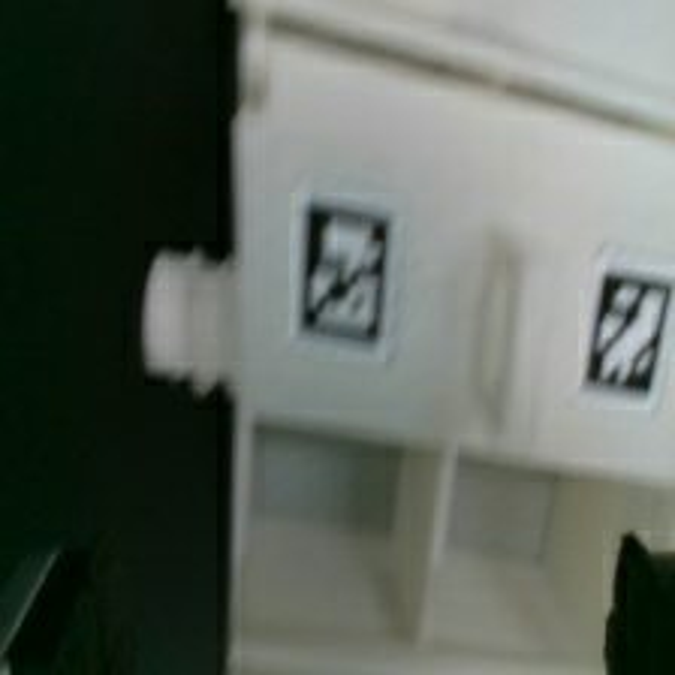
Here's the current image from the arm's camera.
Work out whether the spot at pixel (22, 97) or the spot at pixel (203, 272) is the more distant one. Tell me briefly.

Farther: the spot at pixel (22, 97)

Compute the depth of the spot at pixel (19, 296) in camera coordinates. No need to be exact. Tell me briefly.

Estimated at 17cm.

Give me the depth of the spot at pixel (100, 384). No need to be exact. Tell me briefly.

Looks like 18cm.

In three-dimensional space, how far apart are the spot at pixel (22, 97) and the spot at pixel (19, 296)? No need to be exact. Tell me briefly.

Close to 4cm.

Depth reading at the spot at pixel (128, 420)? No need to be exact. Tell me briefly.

18cm from the camera.

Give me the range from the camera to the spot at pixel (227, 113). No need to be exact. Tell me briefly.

It's roughly 16cm from the lens.

